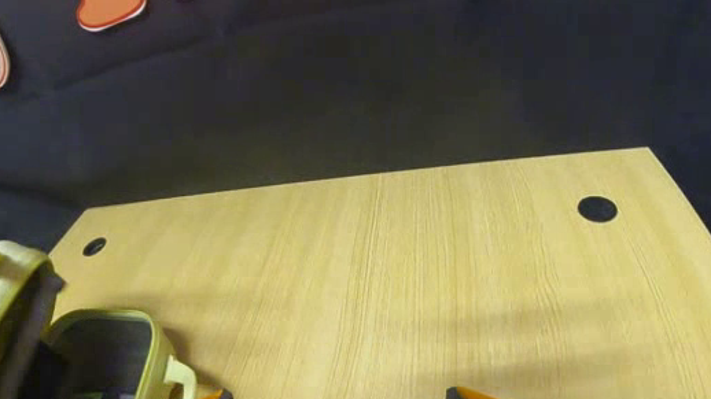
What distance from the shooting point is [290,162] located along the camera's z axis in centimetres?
68.2

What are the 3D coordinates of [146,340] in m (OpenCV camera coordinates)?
(-0.244, 0.188, 0.454)

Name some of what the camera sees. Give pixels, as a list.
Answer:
- little yellow-green suitcase (50,380)

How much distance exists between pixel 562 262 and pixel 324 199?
1.188ft

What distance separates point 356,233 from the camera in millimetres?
591

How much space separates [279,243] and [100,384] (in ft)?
1.084

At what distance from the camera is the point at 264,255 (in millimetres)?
599

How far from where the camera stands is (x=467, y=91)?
1.820ft

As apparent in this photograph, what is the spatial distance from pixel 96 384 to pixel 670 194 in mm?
802

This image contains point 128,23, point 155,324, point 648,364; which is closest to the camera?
point 648,364

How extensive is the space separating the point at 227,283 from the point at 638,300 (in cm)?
51.0

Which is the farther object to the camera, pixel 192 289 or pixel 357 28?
pixel 192 289

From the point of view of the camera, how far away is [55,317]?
59.3 cm

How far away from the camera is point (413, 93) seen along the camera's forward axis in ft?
1.857

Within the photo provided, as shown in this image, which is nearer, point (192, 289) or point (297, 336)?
point (297, 336)

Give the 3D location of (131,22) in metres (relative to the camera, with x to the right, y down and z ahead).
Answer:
(-0.294, -0.272, 0.493)

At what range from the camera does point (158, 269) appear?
632 millimetres

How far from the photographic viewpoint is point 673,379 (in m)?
0.304
